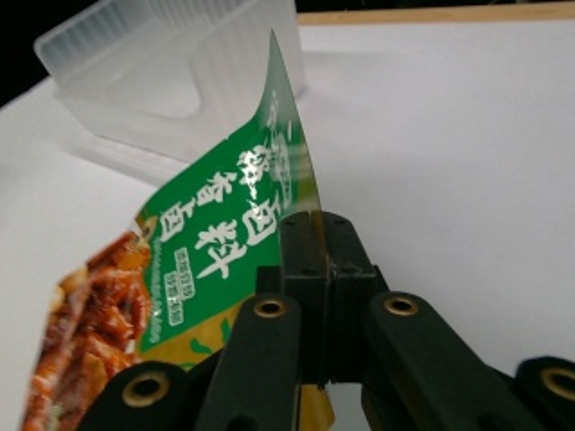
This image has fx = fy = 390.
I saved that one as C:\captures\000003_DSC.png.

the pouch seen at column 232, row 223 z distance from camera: 6.8 inches
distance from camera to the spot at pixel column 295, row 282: 3.0 inches
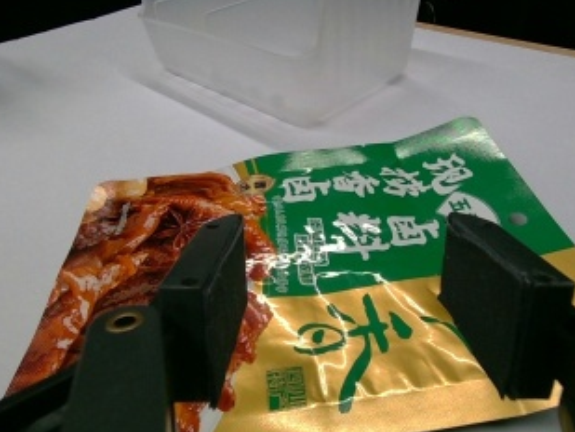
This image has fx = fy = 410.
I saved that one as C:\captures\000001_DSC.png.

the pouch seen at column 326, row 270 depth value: 6.9 inches
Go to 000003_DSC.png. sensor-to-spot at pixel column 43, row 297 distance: 10.3 inches
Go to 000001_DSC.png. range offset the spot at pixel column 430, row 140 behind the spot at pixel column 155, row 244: 1.6 inches
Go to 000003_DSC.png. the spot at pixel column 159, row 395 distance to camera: 2.1 inches
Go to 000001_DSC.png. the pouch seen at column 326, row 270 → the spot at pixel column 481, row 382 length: 2.8 inches
